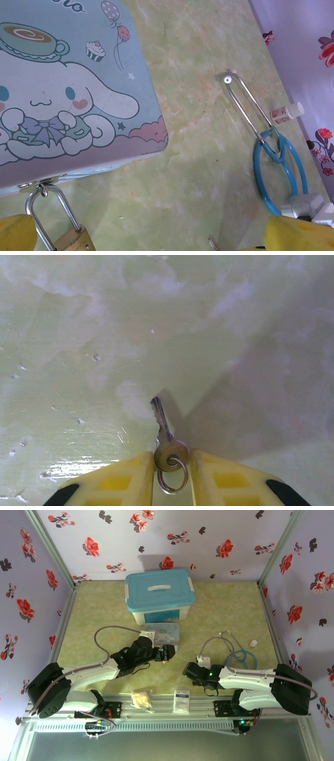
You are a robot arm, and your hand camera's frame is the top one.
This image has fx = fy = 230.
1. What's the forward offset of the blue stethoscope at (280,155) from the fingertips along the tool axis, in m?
~0.279 m.
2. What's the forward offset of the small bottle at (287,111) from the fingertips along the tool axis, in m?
~0.340 m.
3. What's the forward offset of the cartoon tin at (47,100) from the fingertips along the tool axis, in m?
~0.052 m.
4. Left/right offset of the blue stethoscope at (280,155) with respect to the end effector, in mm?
Right: 232 mm.
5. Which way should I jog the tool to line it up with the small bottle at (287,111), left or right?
Right.
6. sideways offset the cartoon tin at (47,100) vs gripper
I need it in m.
Left: 0.057 m.
